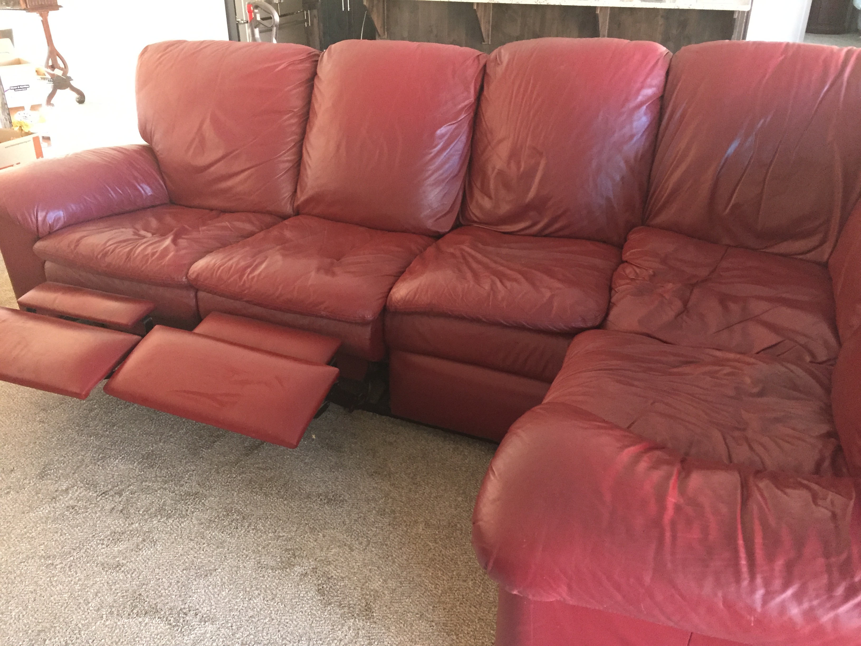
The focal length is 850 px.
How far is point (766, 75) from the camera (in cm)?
222.9
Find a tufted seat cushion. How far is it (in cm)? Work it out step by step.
Pixel: (707, 402)
Opposite edges: (565, 366), (836, 433)
Size in the image = √((836 − 565)² + (433 − 366)²) = 279 px
Actual size ≈ 56.0 cm
Depth = focal length × actual size / size in the image = 850 × 56.0 / 279 = 170.6 cm
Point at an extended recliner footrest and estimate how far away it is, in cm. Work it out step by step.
Pixel: (225, 384)
Opposite edges: (120, 367), (323, 400)
Size in the image = √((323 − 120)² + (400 − 367)²) = 206 px
Actual size ≈ 48.5 cm
Depth = focal length × actual size / size in the image = 850 × 48.5 / 206 = 200.1 cm
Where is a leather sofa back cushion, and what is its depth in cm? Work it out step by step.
Pixel: (567, 138)
Opposite edges: (508, 232), (625, 41)
Size in the image = √((625 − 508)² + (232 − 41)²) = 224 px
Actual size ≈ 63.2 cm
Depth = focal length × actual size / size in the image = 850 × 63.2 / 224 = 239.8 cm
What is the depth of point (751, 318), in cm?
194.3
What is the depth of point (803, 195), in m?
2.19
